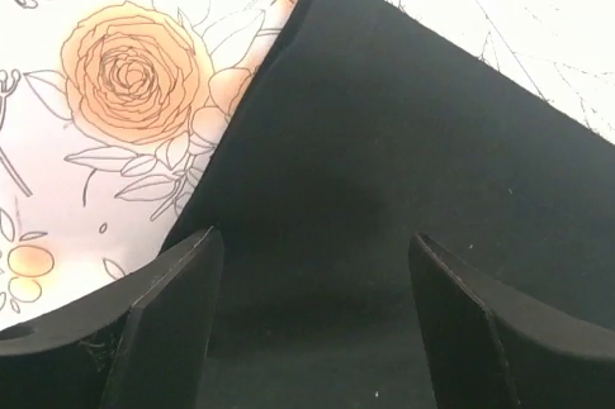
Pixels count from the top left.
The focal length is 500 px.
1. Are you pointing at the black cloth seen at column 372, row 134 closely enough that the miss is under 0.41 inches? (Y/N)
N
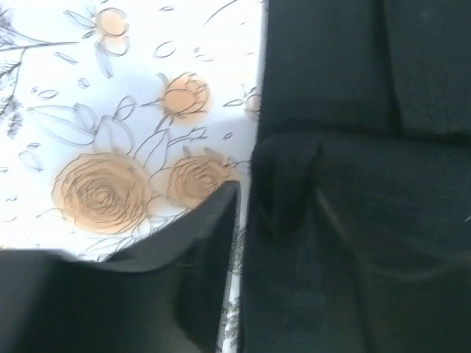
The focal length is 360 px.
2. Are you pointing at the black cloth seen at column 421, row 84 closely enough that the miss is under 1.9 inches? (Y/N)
N
